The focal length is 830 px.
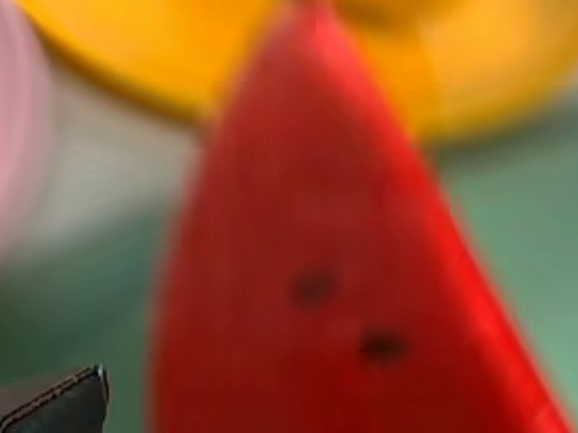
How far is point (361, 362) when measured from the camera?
0.303 feet

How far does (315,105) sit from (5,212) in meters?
0.104

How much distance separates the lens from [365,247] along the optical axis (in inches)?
3.80

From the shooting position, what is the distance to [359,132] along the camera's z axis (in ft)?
0.333

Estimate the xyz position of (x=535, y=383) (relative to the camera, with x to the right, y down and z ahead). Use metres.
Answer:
(0.026, 0.018, 0.085)

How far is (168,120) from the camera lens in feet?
0.708

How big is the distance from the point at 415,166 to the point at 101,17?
159mm

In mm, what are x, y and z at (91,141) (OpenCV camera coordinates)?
(-48, -18, 207)

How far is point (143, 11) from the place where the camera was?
0.243 metres

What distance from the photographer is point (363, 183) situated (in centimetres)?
9.9

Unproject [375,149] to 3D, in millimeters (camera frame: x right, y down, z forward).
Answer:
(10, -8, 99)

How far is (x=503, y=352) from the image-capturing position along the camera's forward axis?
0.281 ft

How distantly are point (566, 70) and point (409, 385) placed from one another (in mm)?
187

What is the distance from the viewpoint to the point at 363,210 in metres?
0.098

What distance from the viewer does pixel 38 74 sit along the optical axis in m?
0.210
